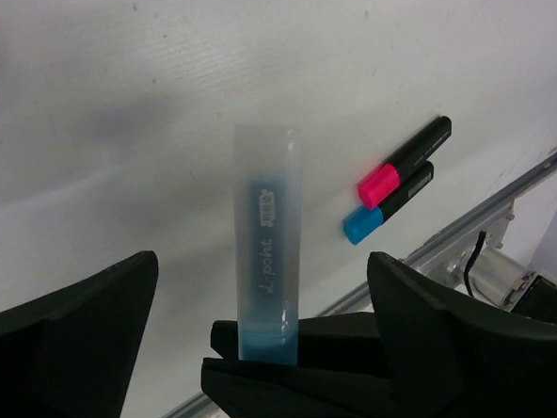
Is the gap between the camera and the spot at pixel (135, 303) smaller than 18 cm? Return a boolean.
True
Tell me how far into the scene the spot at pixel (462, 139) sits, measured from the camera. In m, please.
0.370 m.
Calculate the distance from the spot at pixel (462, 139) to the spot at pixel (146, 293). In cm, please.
34.7 cm.
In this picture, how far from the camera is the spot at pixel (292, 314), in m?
0.132 m.
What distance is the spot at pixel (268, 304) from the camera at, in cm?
12.7 cm.
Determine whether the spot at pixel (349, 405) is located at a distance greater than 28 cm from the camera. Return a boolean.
False
